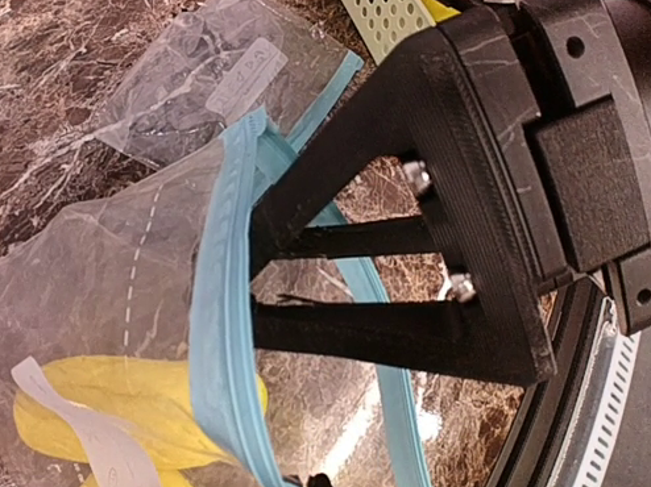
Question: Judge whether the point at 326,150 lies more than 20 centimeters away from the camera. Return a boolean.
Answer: false

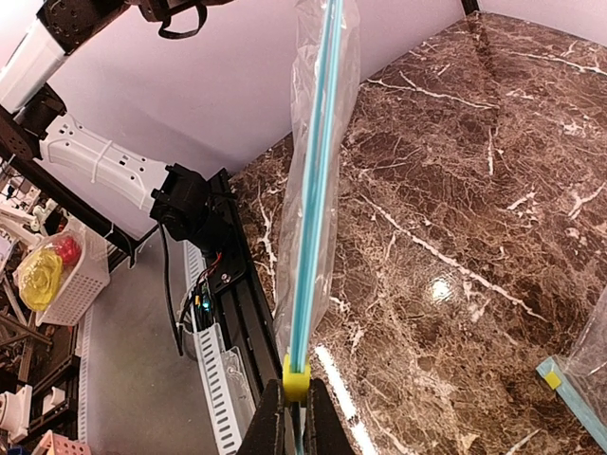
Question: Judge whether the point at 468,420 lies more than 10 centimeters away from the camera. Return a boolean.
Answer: true

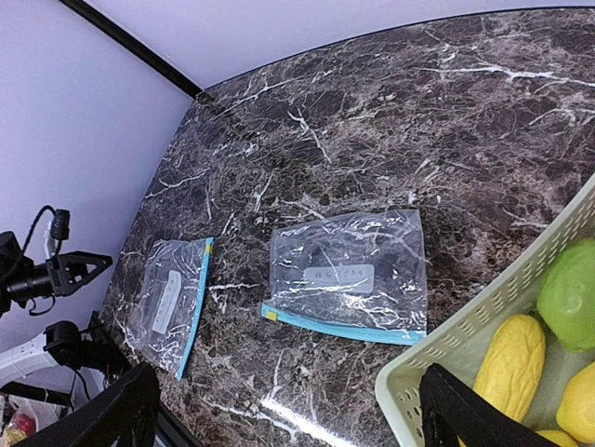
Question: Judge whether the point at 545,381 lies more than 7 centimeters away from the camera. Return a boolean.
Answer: true

